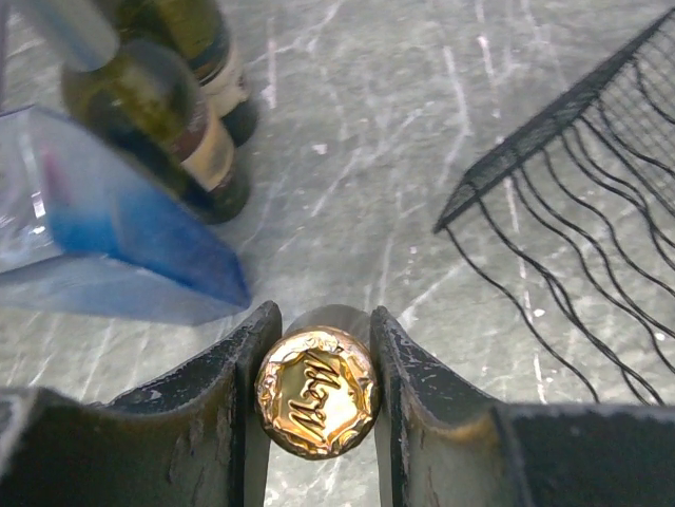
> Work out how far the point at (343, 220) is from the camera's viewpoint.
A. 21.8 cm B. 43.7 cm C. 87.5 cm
B
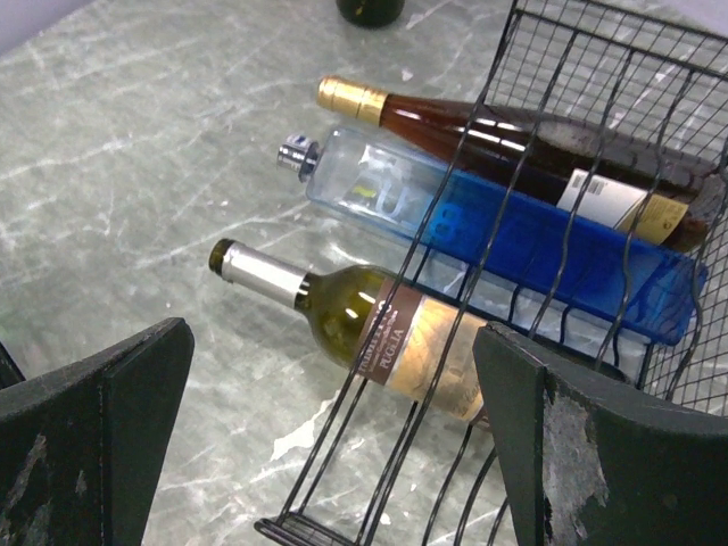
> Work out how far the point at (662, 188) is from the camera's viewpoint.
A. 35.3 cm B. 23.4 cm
A
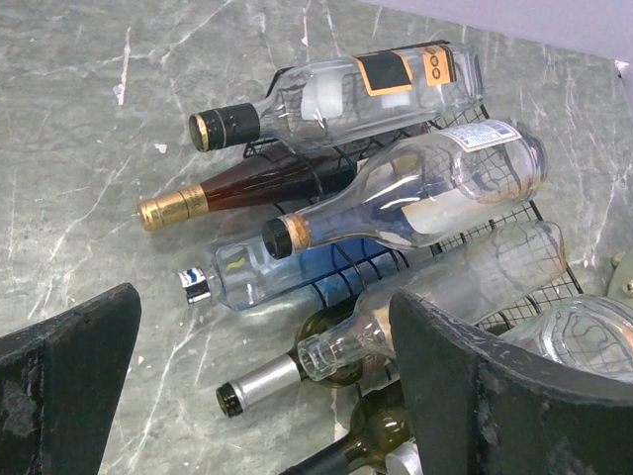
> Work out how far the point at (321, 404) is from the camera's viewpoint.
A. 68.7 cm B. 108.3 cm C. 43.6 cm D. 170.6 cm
C
